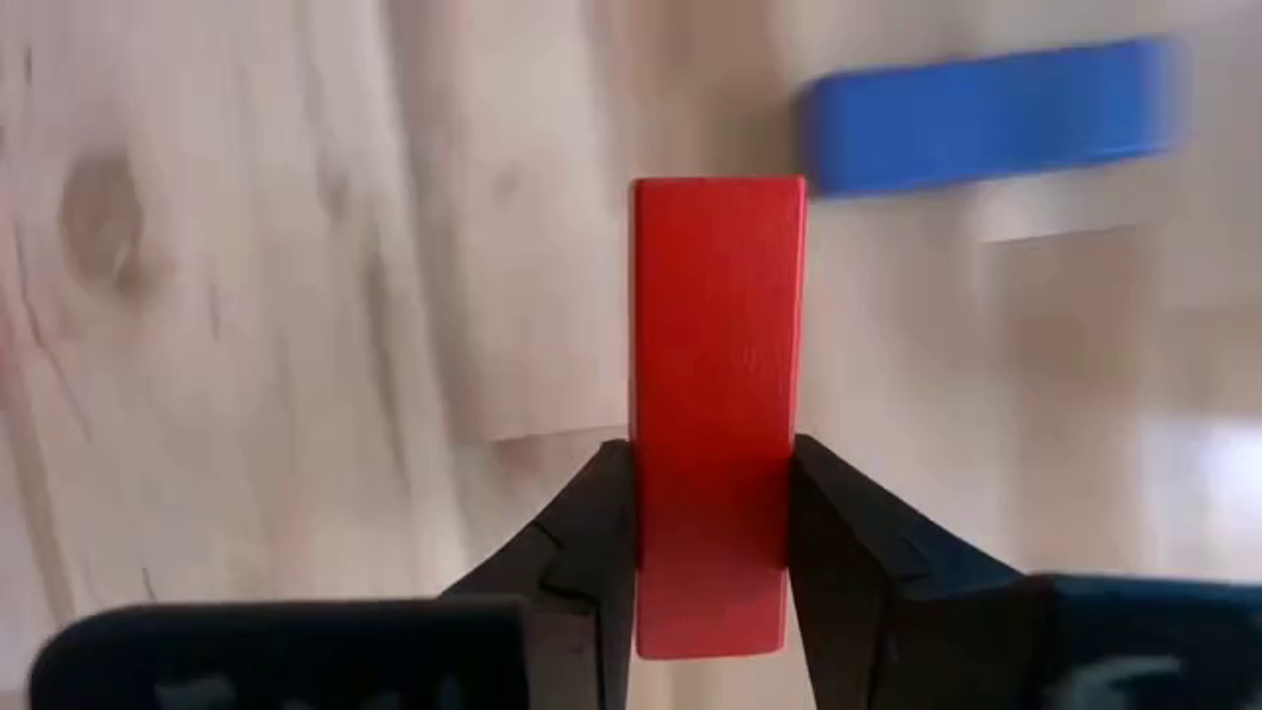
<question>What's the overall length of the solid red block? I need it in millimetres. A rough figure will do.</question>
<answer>71</answer>
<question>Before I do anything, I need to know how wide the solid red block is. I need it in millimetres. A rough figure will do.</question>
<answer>23</answer>
